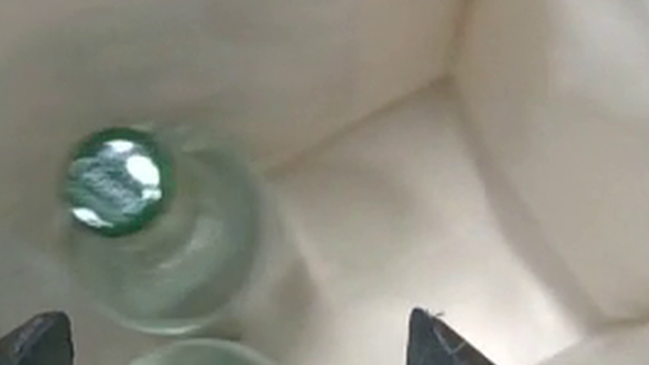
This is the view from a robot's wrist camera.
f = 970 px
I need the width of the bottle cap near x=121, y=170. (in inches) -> 1.0 in
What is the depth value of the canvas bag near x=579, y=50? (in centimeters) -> 21.8 cm
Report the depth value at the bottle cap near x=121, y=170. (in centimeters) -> 23.0 cm
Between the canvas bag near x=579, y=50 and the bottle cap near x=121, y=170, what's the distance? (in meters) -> 0.109 m
